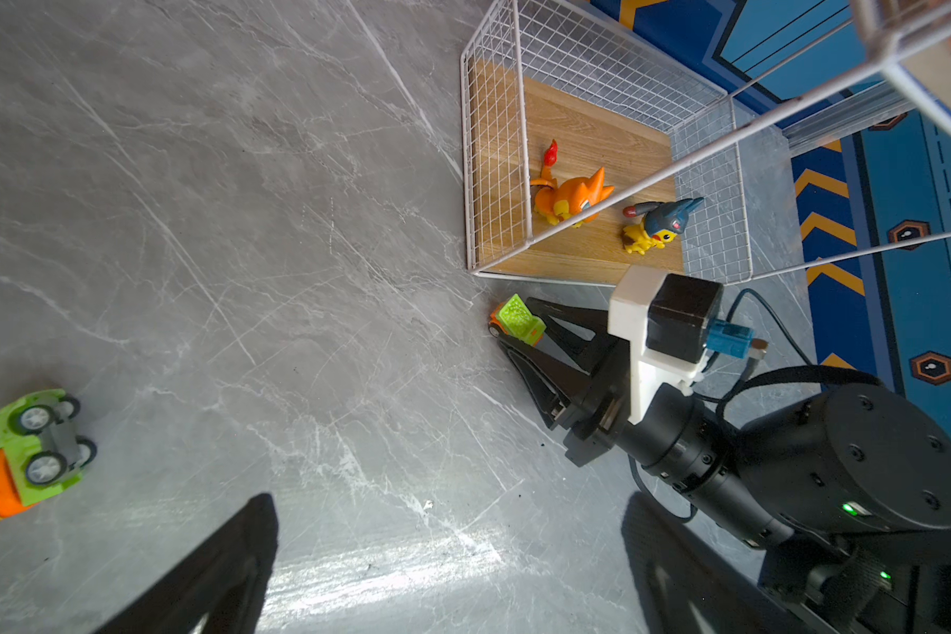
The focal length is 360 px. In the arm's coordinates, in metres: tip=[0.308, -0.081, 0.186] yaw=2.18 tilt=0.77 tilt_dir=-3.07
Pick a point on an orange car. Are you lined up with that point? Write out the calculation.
Orange car: at (520, 320)
Going straight down, the gripper lands at: (338, 431)
Offset right in the image ≈ 0.137 m
Offset up in the image ≈ 0.078 m
Image right, in the arm's axes = (cos(yaw), sin(yaw)) = (cos(2.18), sin(2.18)) = (-0.572, 0.820)
Image up, in the arm's axes = (-sin(yaw), cos(yaw)) = (-0.820, -0.572)
Move = offset right × image right + offset up × image up = 0.137 × (-0.572, 0.820) + 0.078 × (-0.820, -0.572) = (-0.142, 0.068) m
Goal = tip + move = (0.308, -0.081) + (-0.142, 0.068) = (0.166, -0.013) m
Distance to move = √((-0.142)² + 0.068²) = 0.157 m
Lined up (within 0.02 m)? 0.157 ≥ 0.02, so no
